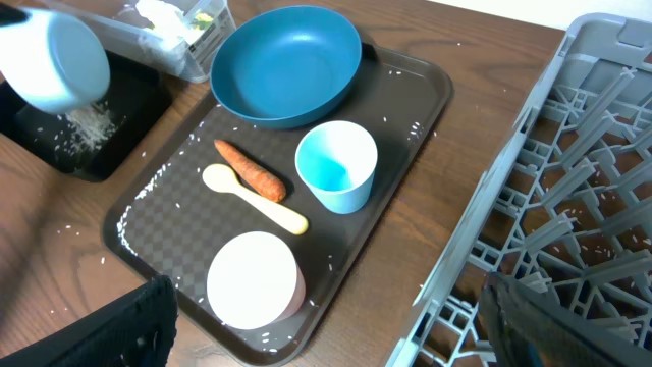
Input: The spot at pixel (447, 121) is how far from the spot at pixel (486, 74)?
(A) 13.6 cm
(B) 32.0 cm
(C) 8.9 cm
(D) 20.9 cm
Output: (C) 8.9 cm
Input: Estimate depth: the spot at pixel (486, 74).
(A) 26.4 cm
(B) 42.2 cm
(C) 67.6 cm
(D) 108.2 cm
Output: (B) 42.2 cm
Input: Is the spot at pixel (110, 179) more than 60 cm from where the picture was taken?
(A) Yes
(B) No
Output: (B) No
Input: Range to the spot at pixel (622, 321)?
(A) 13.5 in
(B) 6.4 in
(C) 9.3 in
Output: (C) 9.3 in
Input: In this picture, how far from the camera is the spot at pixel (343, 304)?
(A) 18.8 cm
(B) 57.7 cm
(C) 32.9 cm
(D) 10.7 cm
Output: (C) 32.9 cm
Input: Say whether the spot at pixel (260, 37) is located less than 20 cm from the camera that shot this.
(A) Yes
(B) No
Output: (B) No
